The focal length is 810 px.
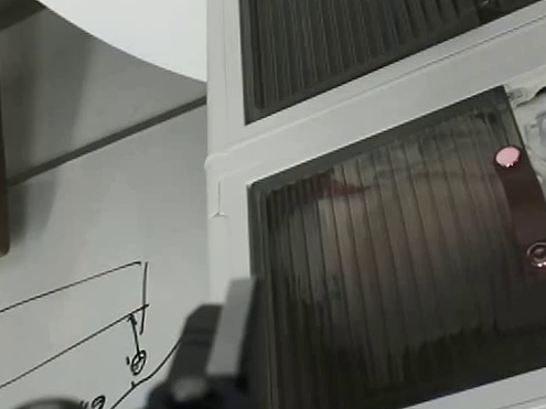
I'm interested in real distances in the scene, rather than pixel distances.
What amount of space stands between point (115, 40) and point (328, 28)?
12.19 inches

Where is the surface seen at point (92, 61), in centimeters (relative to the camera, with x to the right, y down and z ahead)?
(-29.3, -23.4, 134.9)

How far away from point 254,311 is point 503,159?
0.40 meters

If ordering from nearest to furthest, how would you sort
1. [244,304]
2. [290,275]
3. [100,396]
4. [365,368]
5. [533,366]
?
[244,304] < [533,366] < [365,368] < [290,275] < [100,396]

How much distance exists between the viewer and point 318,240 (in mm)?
562

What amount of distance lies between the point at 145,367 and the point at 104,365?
66 mm

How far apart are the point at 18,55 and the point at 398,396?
119.3 centimetres

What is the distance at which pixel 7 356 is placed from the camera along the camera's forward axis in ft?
3.51

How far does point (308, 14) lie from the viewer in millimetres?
681

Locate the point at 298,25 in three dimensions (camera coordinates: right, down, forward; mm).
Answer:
(22, -150, 680)

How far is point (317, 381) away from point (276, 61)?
28.4 cm

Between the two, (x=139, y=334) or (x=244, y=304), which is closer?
(x=244, y=304)

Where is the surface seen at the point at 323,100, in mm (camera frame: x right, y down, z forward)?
(39, -78, 611)

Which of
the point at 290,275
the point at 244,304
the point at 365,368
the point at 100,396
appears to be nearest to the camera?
the point at 244,304

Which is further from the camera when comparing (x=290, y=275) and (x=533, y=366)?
(x=290, y=275)

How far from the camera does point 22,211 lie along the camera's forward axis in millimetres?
1222

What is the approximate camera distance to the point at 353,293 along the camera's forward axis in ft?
1.71

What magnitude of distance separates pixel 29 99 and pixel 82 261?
0.41 meters

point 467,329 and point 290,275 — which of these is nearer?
point 467,329

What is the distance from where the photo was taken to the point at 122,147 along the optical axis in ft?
3.89

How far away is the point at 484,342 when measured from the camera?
45.4 cm

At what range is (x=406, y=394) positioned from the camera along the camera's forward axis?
1.530 feet

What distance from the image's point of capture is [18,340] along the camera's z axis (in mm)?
1076
